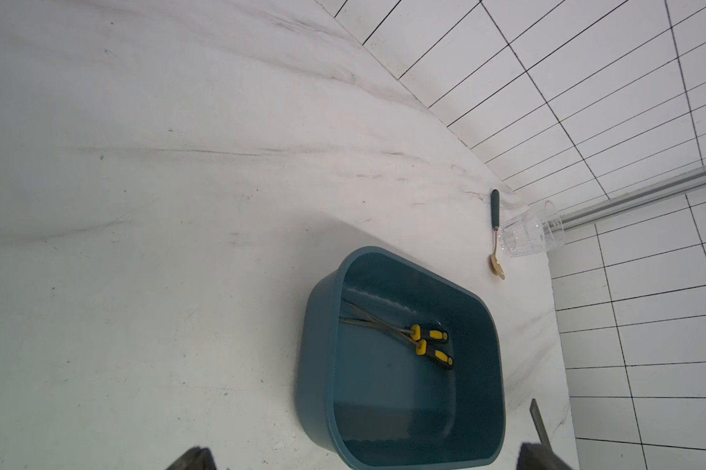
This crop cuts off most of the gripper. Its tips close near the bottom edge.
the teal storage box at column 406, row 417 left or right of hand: Right.
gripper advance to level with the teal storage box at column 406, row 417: 0.184 m.
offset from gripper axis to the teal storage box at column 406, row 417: 0.056 m right and 0.197 m down.
